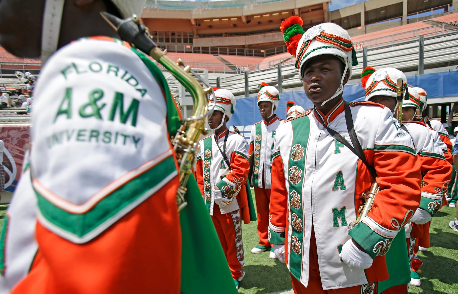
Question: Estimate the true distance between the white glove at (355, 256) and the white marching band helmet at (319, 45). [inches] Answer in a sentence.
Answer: As the crow flies, the white glove at (355, 256) to the white marching band helmet at (319, 45) is 30.9 in.

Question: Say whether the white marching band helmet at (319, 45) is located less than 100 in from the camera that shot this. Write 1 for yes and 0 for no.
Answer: 1

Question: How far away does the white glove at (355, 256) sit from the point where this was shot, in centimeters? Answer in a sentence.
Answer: The white glove at (355, 256) is at a depth of 117.6 cm.

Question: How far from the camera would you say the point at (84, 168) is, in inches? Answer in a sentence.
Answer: Seen from the camera, the point at (84, 168) lies at a depth of 20.8 in.

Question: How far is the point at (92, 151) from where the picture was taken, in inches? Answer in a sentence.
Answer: Along the camera's viewing axis, the point at (92, 151) is 21.1 in out.

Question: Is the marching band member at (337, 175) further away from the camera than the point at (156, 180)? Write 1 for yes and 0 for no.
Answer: 1

